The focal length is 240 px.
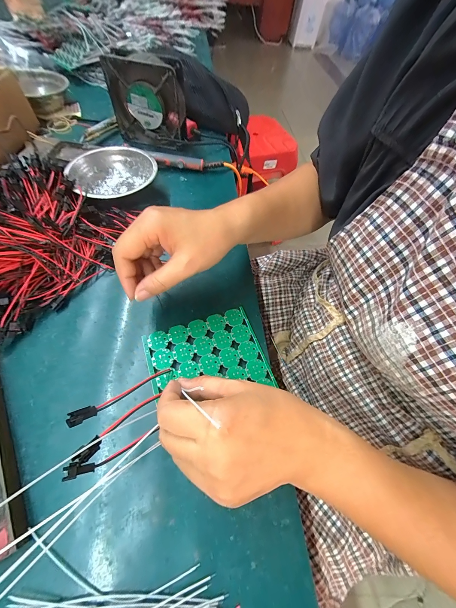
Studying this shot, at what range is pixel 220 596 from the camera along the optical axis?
7.05 inches

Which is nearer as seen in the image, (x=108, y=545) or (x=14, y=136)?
(x=108, y=545)

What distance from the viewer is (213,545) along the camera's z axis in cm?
19.4

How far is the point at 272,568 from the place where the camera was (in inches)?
7.47

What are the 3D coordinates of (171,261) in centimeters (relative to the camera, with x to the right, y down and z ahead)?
(-5.3, -3.9, 22.7)

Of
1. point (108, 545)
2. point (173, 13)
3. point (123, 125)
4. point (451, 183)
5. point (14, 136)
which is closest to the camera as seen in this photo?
point (451, 183)

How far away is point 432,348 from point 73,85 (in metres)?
0.798

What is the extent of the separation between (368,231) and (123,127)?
18.28 inches

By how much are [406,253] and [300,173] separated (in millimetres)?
200

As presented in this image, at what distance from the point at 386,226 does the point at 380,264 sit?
3.1 cm

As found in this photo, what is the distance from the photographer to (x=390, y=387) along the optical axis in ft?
0.880

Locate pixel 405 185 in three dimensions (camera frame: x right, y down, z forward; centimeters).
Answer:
(13.5, -9.0, 18.6)

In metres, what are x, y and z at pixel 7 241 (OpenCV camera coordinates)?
(-0.227, -0.064, 0.252)

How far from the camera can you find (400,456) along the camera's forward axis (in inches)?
10.33

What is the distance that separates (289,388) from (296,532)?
6.17 inches

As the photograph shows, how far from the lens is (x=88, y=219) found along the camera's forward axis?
32.2 centimetres

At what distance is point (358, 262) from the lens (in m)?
0.223

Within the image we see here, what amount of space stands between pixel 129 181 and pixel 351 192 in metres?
0.322

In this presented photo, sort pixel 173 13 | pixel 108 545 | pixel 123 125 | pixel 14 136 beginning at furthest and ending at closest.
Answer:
pixel 173 13 → pixel 123 125 → pixel 14 136 → pixel 108 545

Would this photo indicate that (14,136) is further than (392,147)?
Yes

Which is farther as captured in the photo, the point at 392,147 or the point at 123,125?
the point at 123,125

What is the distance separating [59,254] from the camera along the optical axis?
290 millimetres

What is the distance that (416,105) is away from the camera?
6.96 inches
